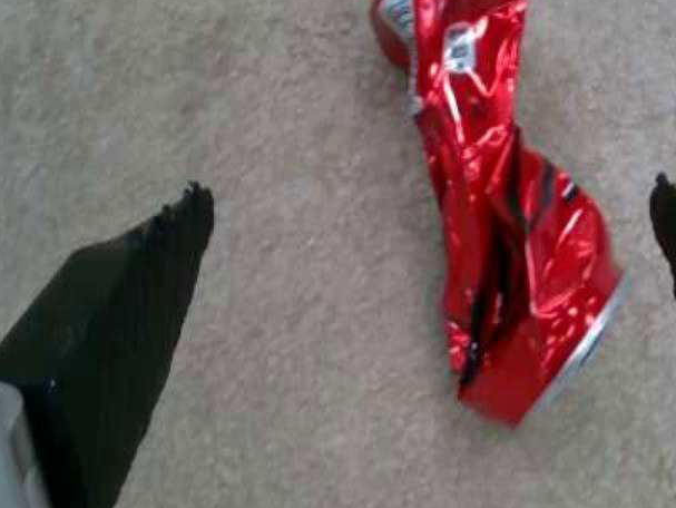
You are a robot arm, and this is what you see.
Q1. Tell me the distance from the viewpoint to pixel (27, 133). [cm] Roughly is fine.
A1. Roughly 20 centimetres

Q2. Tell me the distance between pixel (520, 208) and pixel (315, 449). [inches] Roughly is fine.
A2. Roughly 4 inches

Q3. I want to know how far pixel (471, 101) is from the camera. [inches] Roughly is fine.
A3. Roughly 7 inches

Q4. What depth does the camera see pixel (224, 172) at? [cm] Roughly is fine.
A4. Roughly 20 centimetres

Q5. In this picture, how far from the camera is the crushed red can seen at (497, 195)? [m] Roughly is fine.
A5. Roughly 0.16 metres

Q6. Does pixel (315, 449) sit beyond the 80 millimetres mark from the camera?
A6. Yes

